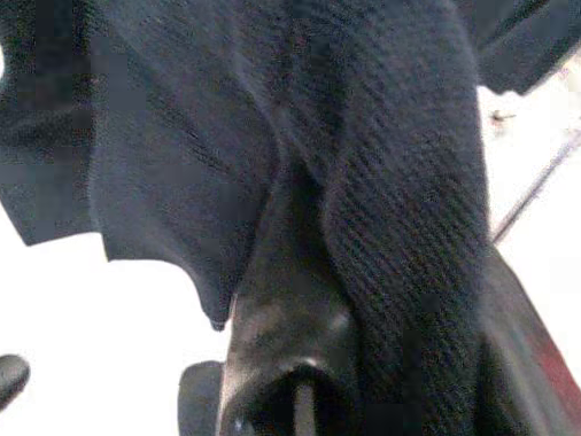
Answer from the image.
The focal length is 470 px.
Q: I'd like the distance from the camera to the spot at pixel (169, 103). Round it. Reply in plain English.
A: It's roughly 4 inches from the lens.
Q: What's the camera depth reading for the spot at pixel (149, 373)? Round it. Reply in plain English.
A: Around 28 inches.
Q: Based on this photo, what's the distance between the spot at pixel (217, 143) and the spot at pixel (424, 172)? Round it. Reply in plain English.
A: It's about 2 inches.
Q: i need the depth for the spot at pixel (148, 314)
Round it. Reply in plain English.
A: Depth: 29 inches.
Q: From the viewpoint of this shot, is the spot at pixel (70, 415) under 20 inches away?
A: no
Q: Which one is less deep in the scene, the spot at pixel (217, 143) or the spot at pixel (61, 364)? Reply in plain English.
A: Should be the spot at pixel (217, 143).
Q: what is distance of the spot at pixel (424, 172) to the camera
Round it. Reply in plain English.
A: About 2 inches from the camera.
